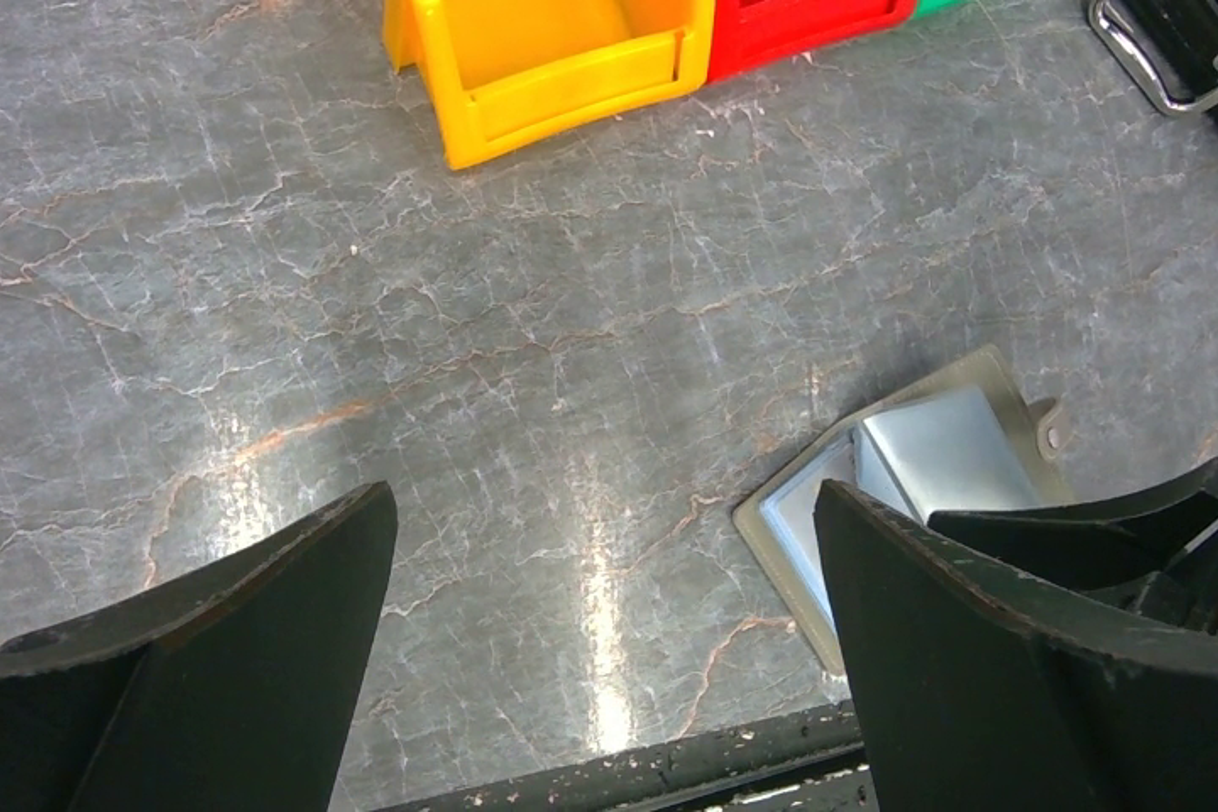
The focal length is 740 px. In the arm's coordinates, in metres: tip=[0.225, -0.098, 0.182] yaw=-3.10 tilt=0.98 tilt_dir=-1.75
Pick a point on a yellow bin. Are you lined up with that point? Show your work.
Yellow bin: at (594, 60)
Going straight down, the gripper lands at: (481, 475)
Error right in the image ≈ 0.034 m
Error up in the image ≈ 0.162 m
Image right, in the arm's axes = (cos(yaw), sin(yaw)) = (cos(-3.10), sin(-3.10)) = (-0.999, -0.042)
Image up, in the arm's axes = (-sin(yaw), cos(yaw)) = (0.042, -0.999)
Move = error right × image right + error up × image up = 0.034 × (-0.999, -0.042) + 0.162 × (0.042, -0.999) = (-0.027, -0.163) m
New position = tip + move = (0.225, -0.098) + (-0.027, -0.163) = (0.198, -0.261) m
Length of the move = √((-0.027)² + (-0.163)²) = 0.165 m
Lined up (within 0.02 m)? 0.165 ≥ 0.02, so no
